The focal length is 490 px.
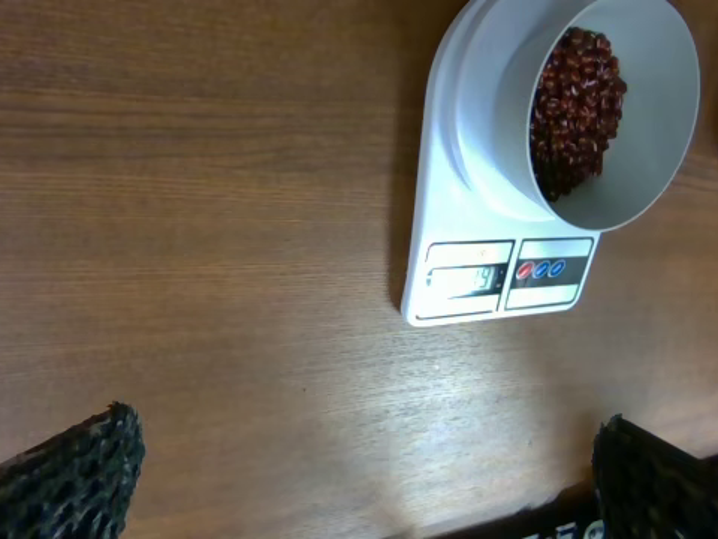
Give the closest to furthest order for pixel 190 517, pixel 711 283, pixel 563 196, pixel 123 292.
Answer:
pixel 123 292 → pixel 563 196 → pixel 190 517 → pixel 711 283

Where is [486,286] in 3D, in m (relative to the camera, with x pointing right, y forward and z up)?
(0.089, 0.333, -0.012)

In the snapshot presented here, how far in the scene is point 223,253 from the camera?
27.8 centimetres

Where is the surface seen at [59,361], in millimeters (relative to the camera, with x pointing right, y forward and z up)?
(-160, 264, -49)

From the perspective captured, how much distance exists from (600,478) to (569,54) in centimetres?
24.5

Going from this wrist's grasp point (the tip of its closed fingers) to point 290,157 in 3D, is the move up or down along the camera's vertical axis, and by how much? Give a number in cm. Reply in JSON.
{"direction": "up", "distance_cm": 9.7}

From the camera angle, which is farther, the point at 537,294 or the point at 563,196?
the point at 537,294

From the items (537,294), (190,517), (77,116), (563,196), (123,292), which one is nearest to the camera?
(77,116)

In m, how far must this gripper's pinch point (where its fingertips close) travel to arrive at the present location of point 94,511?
0.051

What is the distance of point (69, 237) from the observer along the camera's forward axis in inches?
9.75

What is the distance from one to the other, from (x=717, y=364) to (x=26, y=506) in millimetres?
617

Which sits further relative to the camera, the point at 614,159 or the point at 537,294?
the point at 537,294

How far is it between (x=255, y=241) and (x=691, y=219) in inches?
15.05

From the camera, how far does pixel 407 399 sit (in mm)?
360

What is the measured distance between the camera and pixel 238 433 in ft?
1.039

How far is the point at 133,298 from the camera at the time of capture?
0.879ft

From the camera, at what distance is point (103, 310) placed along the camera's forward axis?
26.4 cm

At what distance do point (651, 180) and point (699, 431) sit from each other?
1.335 ft

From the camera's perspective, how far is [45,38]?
8.69 inches

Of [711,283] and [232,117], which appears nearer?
[232,117]

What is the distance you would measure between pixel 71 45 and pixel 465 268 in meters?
0.246

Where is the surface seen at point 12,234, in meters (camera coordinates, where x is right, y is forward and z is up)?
(-0.167, 0.239, 0.017)

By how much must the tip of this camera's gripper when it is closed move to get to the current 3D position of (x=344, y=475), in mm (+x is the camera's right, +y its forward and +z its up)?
(-13, 264, -119)

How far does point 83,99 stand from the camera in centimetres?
23.2

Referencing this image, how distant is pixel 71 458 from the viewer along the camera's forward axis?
8.0cm

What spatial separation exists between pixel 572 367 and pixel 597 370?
0.034 m

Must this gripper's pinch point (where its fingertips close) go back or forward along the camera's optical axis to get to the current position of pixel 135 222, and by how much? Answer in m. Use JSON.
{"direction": "forward", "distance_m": 0.162}
